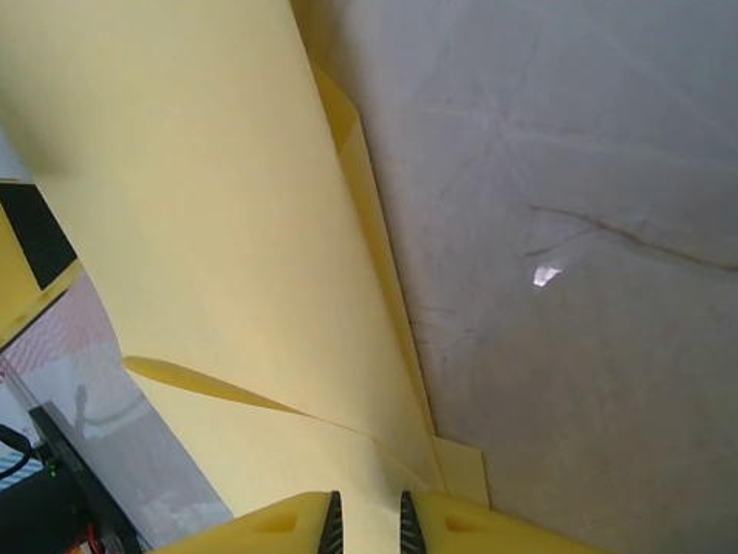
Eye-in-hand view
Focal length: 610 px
| distance camera to point (87, 260) | 13.9 centimeters |
| point (6, 249) depth from viewpoint | 15.2 centimeters |
| Euclidean distance point (257, 78) to point (704, 500) | 6.7 centimeters |
